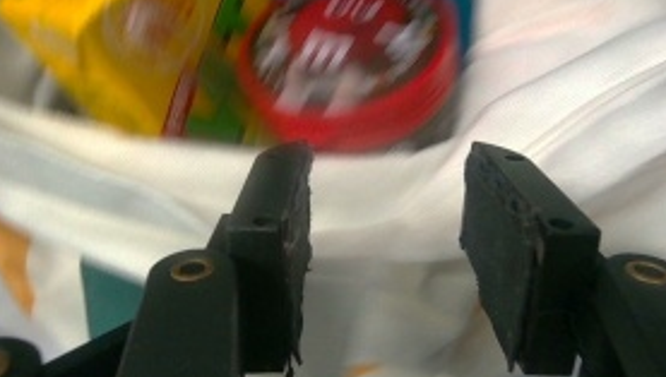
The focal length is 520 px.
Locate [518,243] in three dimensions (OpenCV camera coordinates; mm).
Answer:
(28, 8, 79)

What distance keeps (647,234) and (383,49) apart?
0.099 metres

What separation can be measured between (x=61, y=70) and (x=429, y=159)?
0.111 metres

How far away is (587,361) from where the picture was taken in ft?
0.235

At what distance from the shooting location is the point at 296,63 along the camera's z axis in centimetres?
14.8

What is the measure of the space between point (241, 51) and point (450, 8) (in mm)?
64

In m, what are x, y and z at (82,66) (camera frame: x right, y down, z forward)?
(-0.068, -0.033, 0.141)

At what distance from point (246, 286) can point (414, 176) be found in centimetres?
7.7

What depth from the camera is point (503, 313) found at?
84 millimetres

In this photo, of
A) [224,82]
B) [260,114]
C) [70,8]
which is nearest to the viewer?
[70,8]

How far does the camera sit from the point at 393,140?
14.2 centimetres

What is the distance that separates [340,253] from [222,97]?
73mm

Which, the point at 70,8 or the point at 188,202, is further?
the point at 188,202

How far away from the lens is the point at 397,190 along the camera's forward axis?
0.465ft

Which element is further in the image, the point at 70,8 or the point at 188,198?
the point at 188,198

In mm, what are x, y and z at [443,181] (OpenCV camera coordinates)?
(29, -2, 138)

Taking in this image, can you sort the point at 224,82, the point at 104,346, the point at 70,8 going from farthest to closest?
the point at 224,82 > the point at 70,8 > the point at 104,346

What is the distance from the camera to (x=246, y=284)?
75mm

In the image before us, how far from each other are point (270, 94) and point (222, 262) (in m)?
0.083

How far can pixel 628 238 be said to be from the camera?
0.519ft

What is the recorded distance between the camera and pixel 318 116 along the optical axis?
0.455ft

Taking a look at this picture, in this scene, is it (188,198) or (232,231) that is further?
(188,198)

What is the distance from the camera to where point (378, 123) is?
14.0 cm
